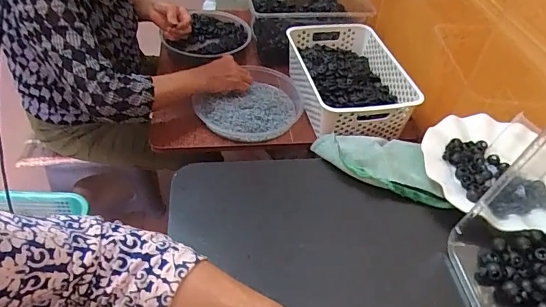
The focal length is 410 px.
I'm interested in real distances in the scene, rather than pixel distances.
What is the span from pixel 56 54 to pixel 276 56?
56.1 cm

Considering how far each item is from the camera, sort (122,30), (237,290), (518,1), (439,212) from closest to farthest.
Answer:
1. (237,290)
2. (439,212)
3. (518,1)
4. (122,30)

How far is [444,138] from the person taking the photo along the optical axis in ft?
1.780

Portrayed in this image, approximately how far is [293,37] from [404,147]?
0.600 meters

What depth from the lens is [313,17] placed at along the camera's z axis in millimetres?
1061

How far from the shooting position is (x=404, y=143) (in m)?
0.551

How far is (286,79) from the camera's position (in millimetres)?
1028

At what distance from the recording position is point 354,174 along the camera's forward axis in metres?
0.506

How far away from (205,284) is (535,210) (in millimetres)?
389

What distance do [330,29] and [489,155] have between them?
63.4 centimetres

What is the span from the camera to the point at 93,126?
102.2 centimetres

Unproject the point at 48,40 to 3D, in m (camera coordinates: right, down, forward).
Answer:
(-0.411, -0.207, 0.758)

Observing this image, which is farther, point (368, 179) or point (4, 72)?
point (4, 72)

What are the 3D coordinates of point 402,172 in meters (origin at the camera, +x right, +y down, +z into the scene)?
(0.156, 0.022, 0.497)

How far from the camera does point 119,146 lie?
41.54 inches

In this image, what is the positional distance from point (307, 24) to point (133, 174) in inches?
25.29

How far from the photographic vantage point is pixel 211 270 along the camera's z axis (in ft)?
1.152

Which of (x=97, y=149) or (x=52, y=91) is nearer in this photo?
(x=52, y=91)

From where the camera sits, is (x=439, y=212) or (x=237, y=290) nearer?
(x=237, y=290)

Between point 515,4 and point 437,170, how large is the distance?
0.306m

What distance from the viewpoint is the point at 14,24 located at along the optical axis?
32.45 inches

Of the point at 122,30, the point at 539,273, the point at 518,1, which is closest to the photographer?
the point at 539,273

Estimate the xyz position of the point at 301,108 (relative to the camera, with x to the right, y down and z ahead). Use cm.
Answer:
(6.7, -10.6, 97.1)
